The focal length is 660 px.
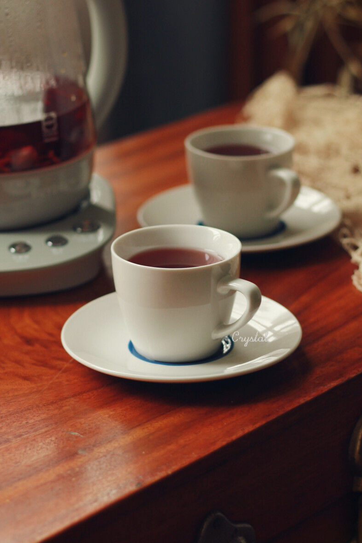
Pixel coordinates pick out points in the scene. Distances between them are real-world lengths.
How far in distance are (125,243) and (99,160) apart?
47 cm

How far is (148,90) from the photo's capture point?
1.93 m

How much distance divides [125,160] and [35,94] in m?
0.33

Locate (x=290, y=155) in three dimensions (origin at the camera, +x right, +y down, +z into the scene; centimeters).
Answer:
(11, -11, 63)

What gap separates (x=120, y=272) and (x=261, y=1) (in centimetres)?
177

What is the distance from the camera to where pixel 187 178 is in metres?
0.84

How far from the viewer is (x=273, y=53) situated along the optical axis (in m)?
2.02

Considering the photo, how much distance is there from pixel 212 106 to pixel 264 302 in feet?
5.71

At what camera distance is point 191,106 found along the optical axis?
2099 mm

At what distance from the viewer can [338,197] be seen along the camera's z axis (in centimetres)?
77

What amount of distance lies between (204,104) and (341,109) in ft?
3.76

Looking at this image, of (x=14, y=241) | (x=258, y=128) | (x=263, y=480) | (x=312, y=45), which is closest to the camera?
(x=263, y=480)

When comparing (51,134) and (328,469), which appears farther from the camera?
(51,134)

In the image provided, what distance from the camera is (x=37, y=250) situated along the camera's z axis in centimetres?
57

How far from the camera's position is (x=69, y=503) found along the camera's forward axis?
14.2 inches

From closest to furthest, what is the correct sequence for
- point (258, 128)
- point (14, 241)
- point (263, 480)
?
point (263, 480) → point (14, 241) → point (258, 128)

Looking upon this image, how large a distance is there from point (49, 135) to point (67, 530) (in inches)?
13.9

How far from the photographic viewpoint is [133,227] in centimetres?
71

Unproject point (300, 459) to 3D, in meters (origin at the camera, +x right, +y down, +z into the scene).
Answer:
(0.08, 0.13, 0.47)

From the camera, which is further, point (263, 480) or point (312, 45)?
point (312, 45)

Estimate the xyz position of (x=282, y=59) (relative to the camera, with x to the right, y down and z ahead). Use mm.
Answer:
(315, -655, 2007)

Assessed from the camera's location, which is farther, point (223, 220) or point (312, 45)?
point (312, 45)

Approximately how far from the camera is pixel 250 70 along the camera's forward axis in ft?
6.80
